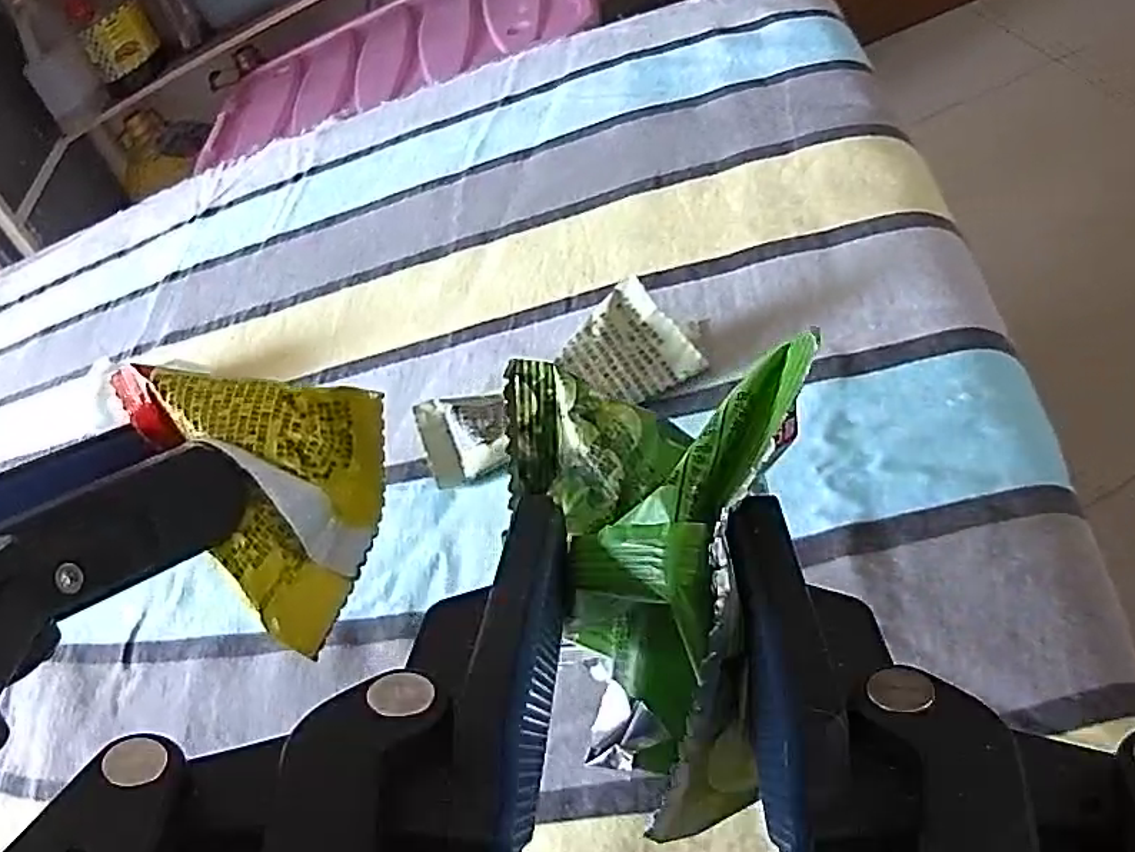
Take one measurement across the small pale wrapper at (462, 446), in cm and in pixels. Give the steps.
True span ~ 2.4 cm
Endpoints: (456, 397), (467, 483)
Apparent span = sqrt((467 - 456)**2 + (483 - 397)**2) = 87 px
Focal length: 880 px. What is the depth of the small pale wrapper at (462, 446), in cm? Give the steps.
Distance from the camera = focal length * true span / apparent span = 880 * 2.4 / 87 = 24.3 cm
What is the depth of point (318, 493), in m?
0.155
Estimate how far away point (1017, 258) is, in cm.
91.4
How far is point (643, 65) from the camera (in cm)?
38.0
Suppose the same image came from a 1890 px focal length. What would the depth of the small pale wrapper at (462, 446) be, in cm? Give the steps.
Distance from the camera = focal length * true span / apparent span = 1890 * 2.4 / 87 = 52.1 cm
